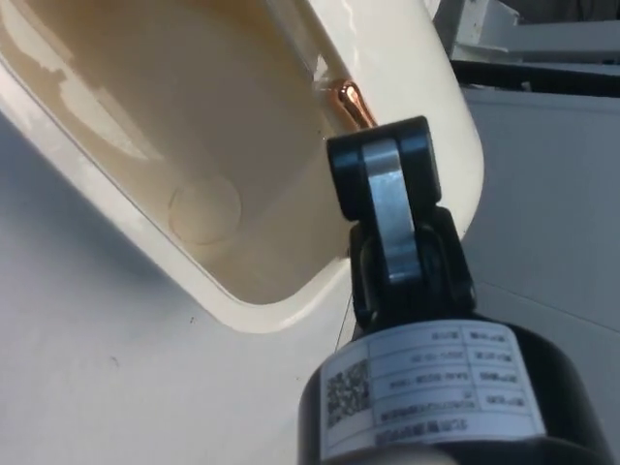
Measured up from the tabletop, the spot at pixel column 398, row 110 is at 0.259 m.
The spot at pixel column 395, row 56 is 0.257 m above the tabletop.
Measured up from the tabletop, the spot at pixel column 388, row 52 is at 0.257 m.
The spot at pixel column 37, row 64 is 0.000 m above the tabletop.
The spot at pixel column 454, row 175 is 0.248 m above the tabletop.
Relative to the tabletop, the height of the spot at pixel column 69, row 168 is 0.132 m.
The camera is 0.499 m above the tabletop.
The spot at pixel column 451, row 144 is 0.245 m above the tabletop.
